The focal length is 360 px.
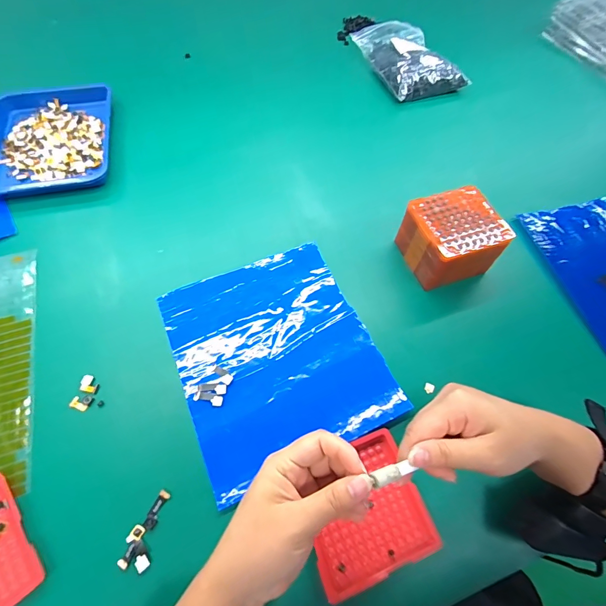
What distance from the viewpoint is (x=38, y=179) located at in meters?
0.496

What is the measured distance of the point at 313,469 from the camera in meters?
0.269

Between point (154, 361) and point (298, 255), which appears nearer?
point (154, 361)

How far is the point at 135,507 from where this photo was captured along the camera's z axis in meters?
0.315

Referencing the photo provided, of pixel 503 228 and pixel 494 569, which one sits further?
pixel 503 228

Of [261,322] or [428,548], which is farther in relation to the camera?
[261,322]

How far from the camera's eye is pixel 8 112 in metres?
0.560

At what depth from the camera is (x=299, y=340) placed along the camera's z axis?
1.284 ft

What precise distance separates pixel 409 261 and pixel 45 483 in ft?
1.380

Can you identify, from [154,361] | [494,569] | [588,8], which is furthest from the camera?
[588,8]

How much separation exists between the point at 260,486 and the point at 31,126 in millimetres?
606

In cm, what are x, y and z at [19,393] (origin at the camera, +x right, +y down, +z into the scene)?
(-28.0, 8.9, 37.2)

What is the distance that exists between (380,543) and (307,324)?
0.689 ft

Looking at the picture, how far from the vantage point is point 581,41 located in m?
0.657

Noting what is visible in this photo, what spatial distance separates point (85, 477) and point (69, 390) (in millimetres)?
86

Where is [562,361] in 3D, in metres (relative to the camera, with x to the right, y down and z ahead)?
(0.307, 0.068, 0.418)

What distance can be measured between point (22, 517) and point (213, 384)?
0.588ft

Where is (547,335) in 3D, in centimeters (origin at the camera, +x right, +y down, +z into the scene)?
(30.0, 4.0, 43.4)

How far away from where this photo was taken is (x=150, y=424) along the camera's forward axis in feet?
1.151

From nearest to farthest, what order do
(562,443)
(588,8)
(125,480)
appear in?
(562,443)
(125,480)
(588,8)

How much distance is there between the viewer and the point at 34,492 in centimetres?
32.0

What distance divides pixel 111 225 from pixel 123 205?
38mm

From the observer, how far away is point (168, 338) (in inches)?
15.45
